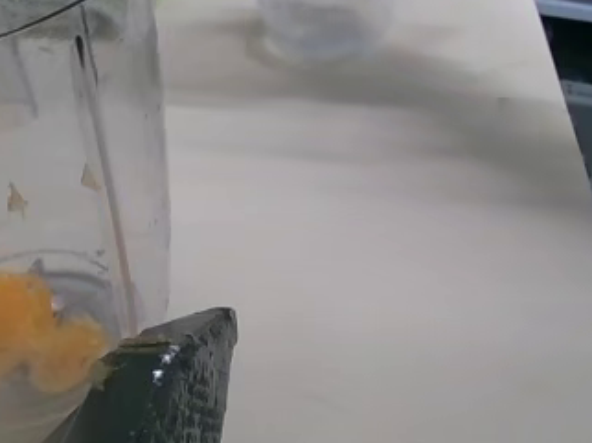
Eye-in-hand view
<question>Give the depth of pixel [429, 50] relative to the camera.
1. 933 millimeters
2. 1814 millimeters
3. 480 millimeters</question>
<answer>3</answer>
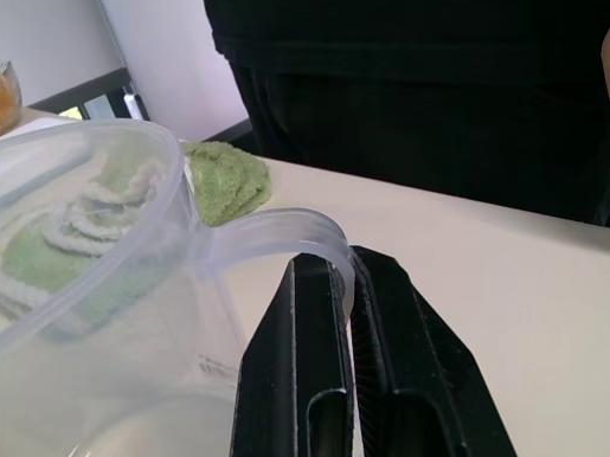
<question>Give the depth of pixel [323, 242] relative to the camera.
1. 430 millimeters
2. 197 millimeters
3. 940 millimeters
4. 90 millimeters</question>
<answer>4</answer>
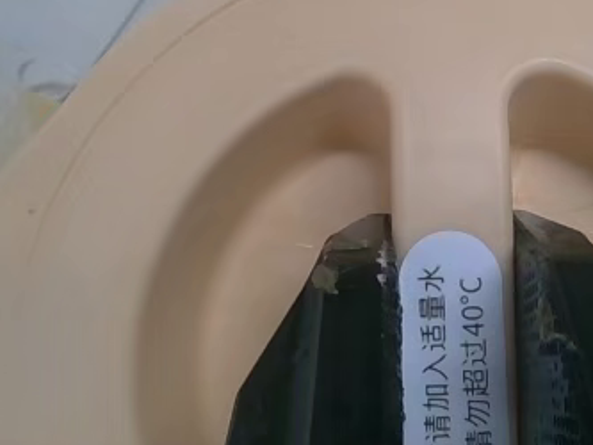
<question>Give the depth of pixel [202, 232] relative to the camera.
1. 106 millimeters
2. 52 millimeters</question>
<answer>1</answer>
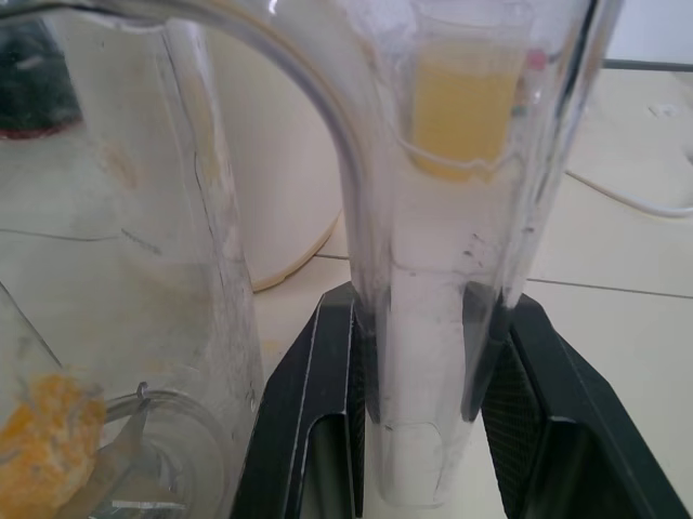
<question>Give the depth of pixel [401, 456] relative to the camera.
1. 88 millimeters
2. 173 millimeters</question>
<answer>1</answer>
